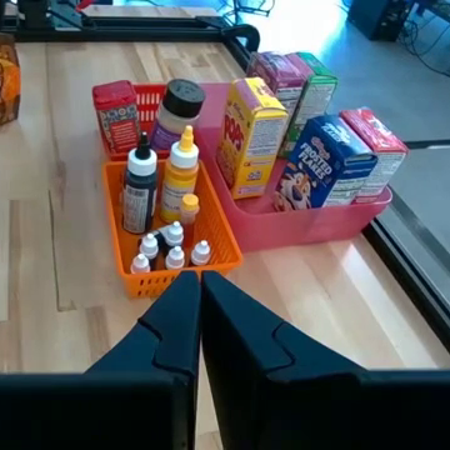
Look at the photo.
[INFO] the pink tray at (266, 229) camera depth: 422 millimetres
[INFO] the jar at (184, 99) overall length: 78 millimetres
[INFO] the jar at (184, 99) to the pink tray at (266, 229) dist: 163 millimetres
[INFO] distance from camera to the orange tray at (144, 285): 371 millimetres
